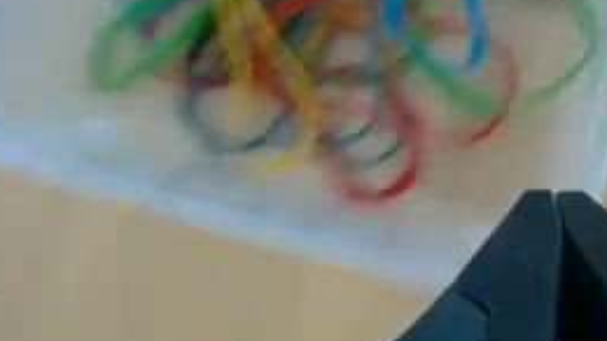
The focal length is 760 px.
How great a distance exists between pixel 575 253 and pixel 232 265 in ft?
0.703

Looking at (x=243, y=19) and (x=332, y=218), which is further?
(x=332, y=218)

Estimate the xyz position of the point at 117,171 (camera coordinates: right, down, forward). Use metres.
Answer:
(-0.066, 0.000, 0.300)

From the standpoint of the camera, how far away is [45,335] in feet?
1.011

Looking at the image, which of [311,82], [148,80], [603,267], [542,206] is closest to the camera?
[603,267]

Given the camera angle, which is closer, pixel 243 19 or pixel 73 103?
pixel 243 19

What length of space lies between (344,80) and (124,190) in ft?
0.299

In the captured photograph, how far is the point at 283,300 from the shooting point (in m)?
0.283

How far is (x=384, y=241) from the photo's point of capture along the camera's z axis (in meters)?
0.273

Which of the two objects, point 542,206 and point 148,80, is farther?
point 148,80

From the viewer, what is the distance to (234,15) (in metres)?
0.251

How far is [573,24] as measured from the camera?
25.2 centimetres

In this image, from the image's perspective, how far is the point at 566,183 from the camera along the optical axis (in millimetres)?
254

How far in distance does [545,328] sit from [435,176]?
20.3 cm

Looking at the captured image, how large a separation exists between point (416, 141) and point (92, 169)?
0.400 ft

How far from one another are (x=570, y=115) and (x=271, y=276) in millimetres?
121

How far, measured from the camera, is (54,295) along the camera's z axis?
1.007 feet

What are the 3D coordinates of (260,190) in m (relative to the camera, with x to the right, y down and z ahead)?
(-0.014, 0.007, 0.285)

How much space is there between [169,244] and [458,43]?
0.421 feet

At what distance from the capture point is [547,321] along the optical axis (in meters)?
0.066

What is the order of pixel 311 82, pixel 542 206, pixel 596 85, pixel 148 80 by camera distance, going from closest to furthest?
1. pixel 542 206
2. pixel 596 85
3. pixel 311 82
4. pixel 148 80

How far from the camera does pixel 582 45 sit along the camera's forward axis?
0.823ft

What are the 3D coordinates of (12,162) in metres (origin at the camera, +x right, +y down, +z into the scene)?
(-0.106, -0.004, 0.311)
